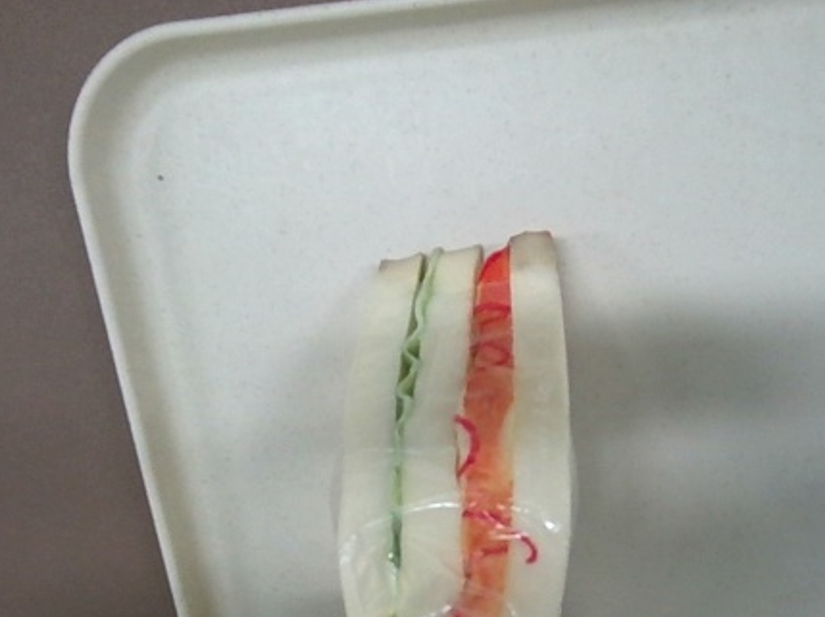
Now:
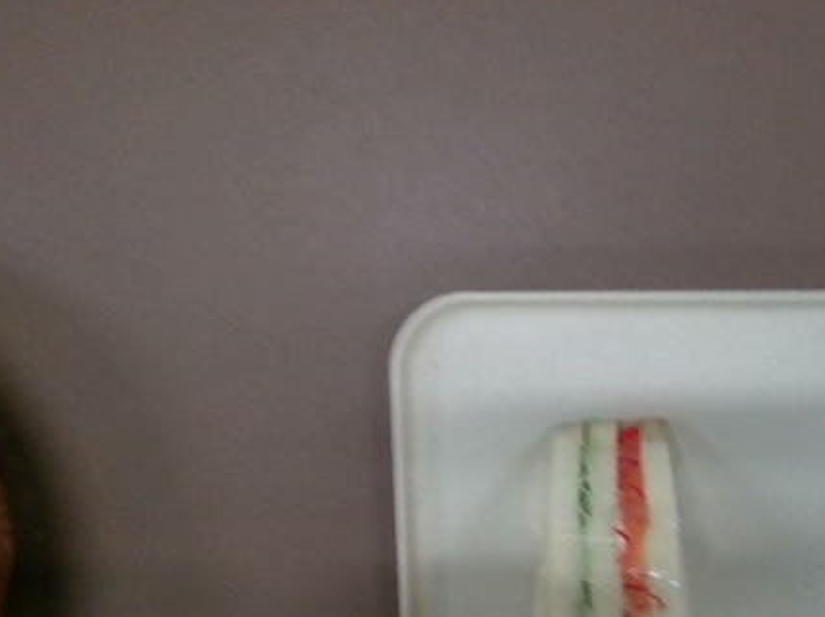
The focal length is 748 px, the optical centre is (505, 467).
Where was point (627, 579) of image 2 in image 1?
[470, 502]
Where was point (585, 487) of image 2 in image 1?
[412, 355]
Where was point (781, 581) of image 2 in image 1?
[770, 484]
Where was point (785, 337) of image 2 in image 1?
[745, 56]
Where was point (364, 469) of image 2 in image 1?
[83, 368]
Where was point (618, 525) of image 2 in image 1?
[461, 412]
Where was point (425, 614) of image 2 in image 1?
[221, 587]
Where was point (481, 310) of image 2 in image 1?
[215, 64]
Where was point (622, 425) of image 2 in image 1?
[484, 252]
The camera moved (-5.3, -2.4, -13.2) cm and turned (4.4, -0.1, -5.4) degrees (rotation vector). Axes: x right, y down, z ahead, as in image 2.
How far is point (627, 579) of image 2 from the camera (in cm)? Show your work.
In image 1: (470, 502)
Lens distortion: small
Corrected for the turn = (470, 502) rotated by (-4.4, 0.1, 5.4) degrees = (465, 556)
Parallax in x = 465 - 627 = -162 px
Pixels from centre = 465 - 505 = -40 px
Depth = (focal length × move right - pixels from centre × move ahead) / parallax = (748 × (-5.3) - (-40) × (-13.2)) / (-162) = (-3964.4 - 528) / (-162) = -4492.4 / (-162) = 27.7 cm
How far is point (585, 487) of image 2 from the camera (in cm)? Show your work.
In image 1: (412, 355)
Lens distortion: small
Corrected for the turn = (412, 355) rotated by (-4.4, 0.1, 5.4) degrees = (422, 405)
Parallax in x = 422 - 585 = -163 px
Pixels from centre = 422 - 505 = -83 px
Depth = (focal length × move right - pixels from centre × move ahead) / parallax = (748 × (-5.3) - (-83) × (-13.2)) / (-163) = (-3964.4 - 1095.6) / (-163) = -5060 / (-163) = 31.0 cm
